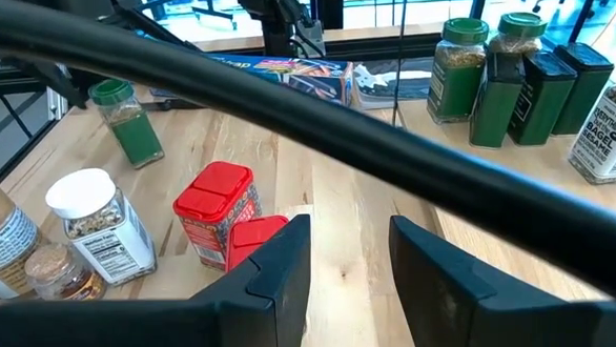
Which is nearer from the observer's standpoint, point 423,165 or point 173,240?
point 423,165

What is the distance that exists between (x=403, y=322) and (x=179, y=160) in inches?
13.31

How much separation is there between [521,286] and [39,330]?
0.234 ft

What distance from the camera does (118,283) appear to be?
0.318m

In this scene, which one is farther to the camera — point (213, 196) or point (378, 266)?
point (378, 266)

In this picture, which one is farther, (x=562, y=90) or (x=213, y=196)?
(x=562, y=90)

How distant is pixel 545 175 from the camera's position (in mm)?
323

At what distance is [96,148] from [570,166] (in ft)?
1.934

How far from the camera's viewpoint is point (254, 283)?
6.4 centimetres

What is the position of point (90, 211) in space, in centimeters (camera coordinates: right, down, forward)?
(-16.5, 2.9, 26.2)

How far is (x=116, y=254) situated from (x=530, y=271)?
1.099ft

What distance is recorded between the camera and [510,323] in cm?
4.8

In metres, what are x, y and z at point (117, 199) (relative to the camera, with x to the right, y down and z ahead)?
(-0.157, 0.021, 0.284)

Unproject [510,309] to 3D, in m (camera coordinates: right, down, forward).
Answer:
(0.029, 0.020, 0.048)

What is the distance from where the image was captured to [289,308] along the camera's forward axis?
0.070 metres

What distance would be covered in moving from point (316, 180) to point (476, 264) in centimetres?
33.8

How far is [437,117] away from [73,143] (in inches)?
20.11

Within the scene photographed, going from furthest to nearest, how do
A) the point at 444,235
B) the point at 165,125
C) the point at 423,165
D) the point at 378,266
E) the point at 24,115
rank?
the point at 24,115
the point at 165,125
the point at 378,266
the point at 444,235
the point at 423,165

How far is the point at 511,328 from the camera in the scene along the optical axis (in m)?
0.047

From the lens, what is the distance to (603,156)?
297mm

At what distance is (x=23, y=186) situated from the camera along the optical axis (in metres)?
0.444

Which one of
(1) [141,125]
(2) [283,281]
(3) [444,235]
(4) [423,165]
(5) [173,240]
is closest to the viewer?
(4) [423,165]

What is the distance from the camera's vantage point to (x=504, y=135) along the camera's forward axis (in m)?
0.350
